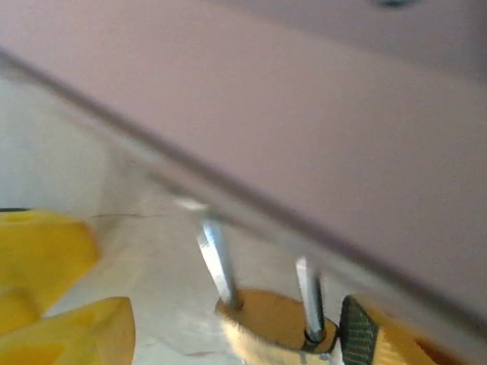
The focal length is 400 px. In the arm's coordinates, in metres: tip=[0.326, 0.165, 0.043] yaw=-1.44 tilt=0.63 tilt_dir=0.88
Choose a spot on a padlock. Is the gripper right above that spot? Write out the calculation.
Padlock: pixel (282, 329)
Going straight down, the gripper lands at: (270, 292)
Offset right in the image ~ 0.005 m
Offset up in the image ~ -0.008 m
Image right, in the arm's axes = (cos(yaw), sin(yaw)) = (cos(-1.44), sin(-1.44)) = (0.130, -0.991)
Image up, in the arm's axes = (-sin(yaw), cos(yaw)) = (0.991, 0.130)
Move = offset right * image right + offset up * image up = 0.005 * (0.130, -0.991) + (-0.008) * (0.991, 0.130) = (-0.007, -0.006) m
Goal = tip + move = (0.326, 0.165) + (-0.007, -0.006) = (0.319, 0.159) m
Distance to move = sqrt((-0.007)**2 + (-0.006)**2) = 0.009 m
Lined up (within 0.02 m)? 0.009 < 0.02, so yes
